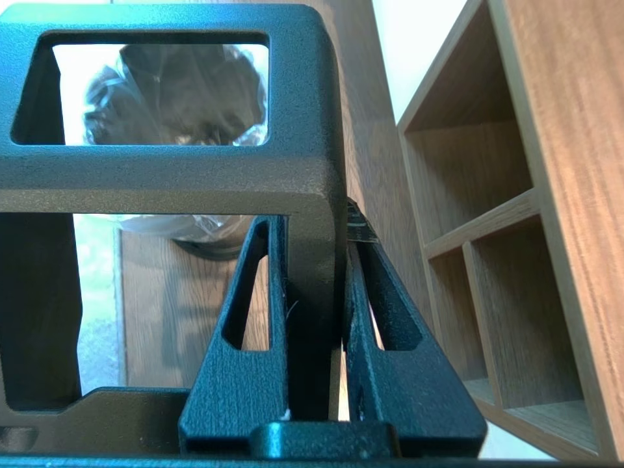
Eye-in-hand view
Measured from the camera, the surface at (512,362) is 42.1 centimetres away.
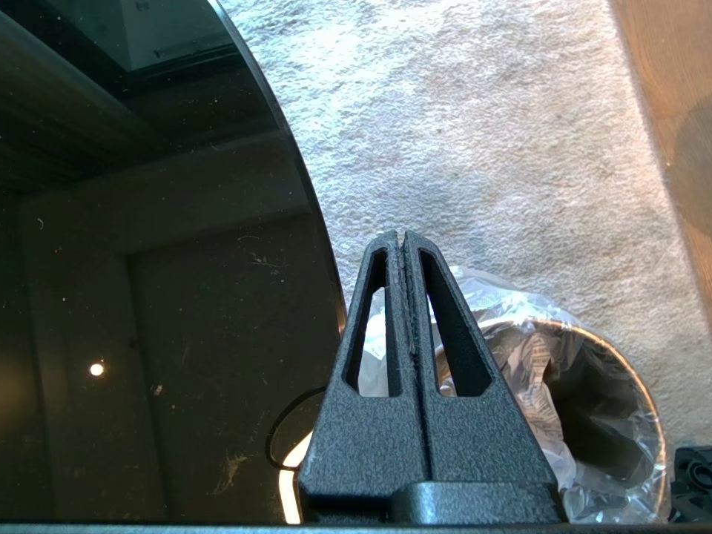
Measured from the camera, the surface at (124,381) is 26.2 centimetres away.
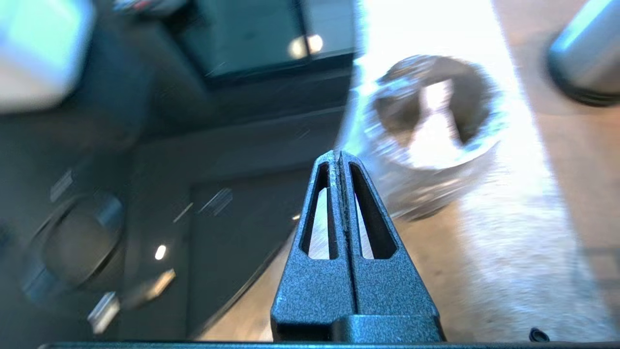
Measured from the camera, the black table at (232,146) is 38.1 centimetres away.
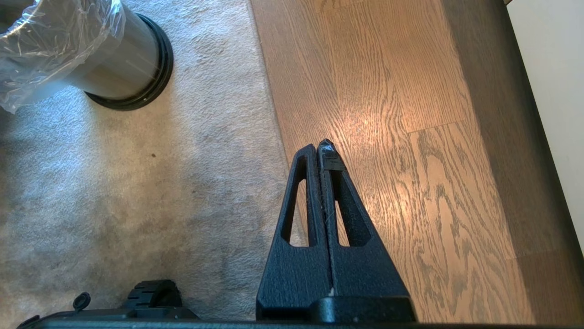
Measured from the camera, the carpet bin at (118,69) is 54.8 centimetres away.
